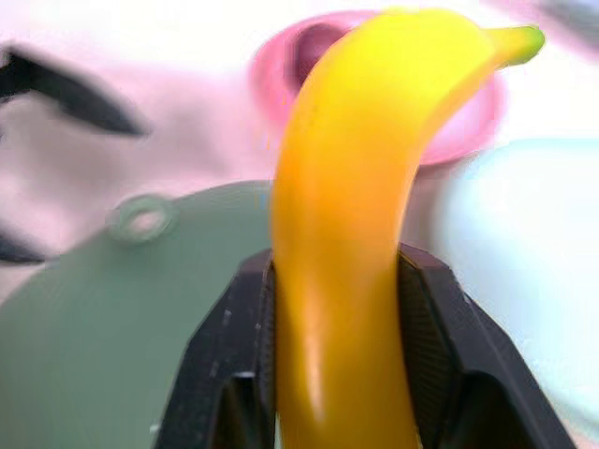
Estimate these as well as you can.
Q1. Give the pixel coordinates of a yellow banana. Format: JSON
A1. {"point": [361, 214]}

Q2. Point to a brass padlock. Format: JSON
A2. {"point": null}

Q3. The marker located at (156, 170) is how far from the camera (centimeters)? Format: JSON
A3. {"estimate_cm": null}

